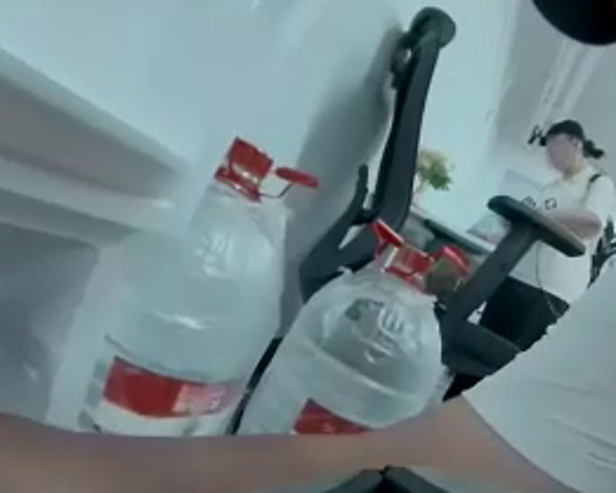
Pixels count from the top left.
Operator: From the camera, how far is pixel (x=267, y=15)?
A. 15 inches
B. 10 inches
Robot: B
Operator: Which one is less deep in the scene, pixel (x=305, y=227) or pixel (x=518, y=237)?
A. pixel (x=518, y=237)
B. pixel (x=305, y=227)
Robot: A
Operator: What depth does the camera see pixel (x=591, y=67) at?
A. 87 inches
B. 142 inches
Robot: A
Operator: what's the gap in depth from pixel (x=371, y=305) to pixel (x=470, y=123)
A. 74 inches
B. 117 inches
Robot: A
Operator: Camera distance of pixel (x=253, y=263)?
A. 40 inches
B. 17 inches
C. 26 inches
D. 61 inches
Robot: B
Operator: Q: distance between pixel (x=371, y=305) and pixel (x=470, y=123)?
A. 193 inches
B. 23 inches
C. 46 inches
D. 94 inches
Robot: D
